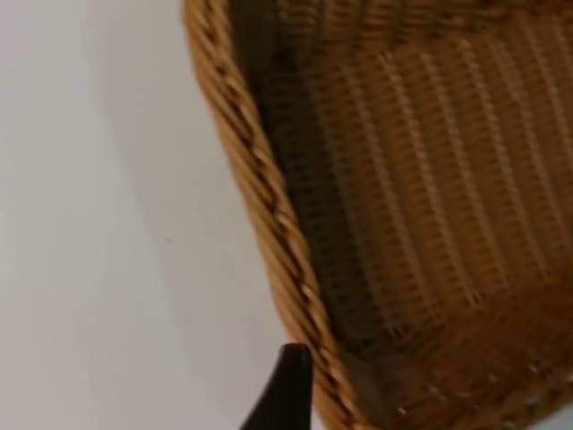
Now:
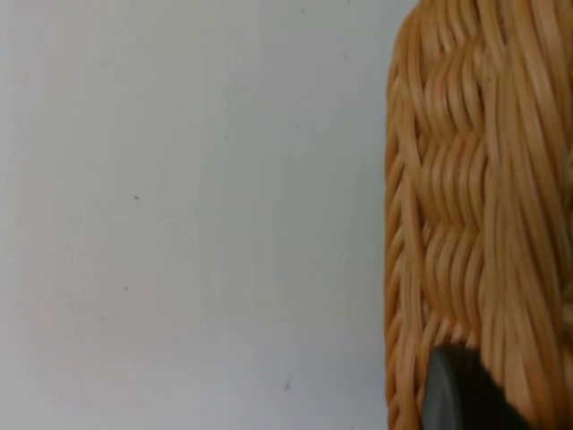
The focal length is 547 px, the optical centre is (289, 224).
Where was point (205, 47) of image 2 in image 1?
[178, 93]
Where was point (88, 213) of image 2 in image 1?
[120, 252]
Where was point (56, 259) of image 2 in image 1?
[105, 295]
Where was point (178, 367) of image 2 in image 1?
[233, 363]
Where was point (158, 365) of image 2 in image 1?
[214, 366]
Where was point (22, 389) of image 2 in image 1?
[105, 408]
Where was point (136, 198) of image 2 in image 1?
[156, 230]
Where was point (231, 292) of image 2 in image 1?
[261, 288]
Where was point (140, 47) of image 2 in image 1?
[125, 110]
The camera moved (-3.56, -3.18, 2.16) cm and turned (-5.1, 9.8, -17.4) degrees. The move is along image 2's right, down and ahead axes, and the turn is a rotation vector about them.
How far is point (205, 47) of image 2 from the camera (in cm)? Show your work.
Same point in image 1: (178, 93)
Lens distortion: small
With the camera's turn undone = (178, 93) rotated by (5.1, -9.8, 17.4) degrees = (129, -11)
Disparity in x = 129 - 205 = -76 px
Pixels from centre = 129 - 289 = -160 px
Depth = (focal length · move right - pixels from centre · move ahead) / disparity = (547 · (-3.56) - (-160) · 2.16) / (-76) = (-1947.32 - (-345.6)) / (-76) = -1601.72 / (-76) = 21.1 cm
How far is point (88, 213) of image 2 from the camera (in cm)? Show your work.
Same point in image 1: (120, 252)
Lens distortion: small
With the camera's turn undone = (120, 252) rotated by (5.1, -9.8, 17.4) degrees = (18, 134)
Disparity in y = 134 - 213 = -79 px
Pixels from centre = 134 - 224 = -90 px
Depth = (focal length · move down - pixels from centre · move ahead) / disparity = (547 · (-3.18) - (-90) · 2.16) / (-79) = (-1739.46 - (-194.4)) / (-79) = -1545.06 / (-79) = 19.6 cm
